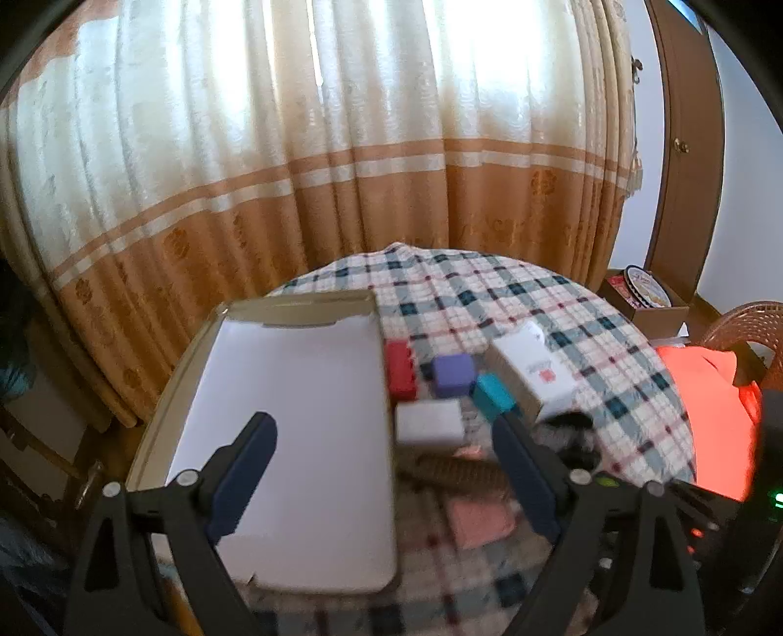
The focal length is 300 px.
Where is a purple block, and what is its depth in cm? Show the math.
Location: (452, 372)
Edge pixels: (432, 377), (475, 374)
Span in the image = √((475 - 432)² + (377 - 374)²) = 43 px
Physical span ≈ 4.0 cm
Depth = focal length × physical span / span in the image = 300 × 4.0 / 43 = 27.9 cm
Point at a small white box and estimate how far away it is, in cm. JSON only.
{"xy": [542, 385], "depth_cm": 19.5}
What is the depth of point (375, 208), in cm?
58.4
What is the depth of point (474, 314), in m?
0.357
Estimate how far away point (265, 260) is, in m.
0.667
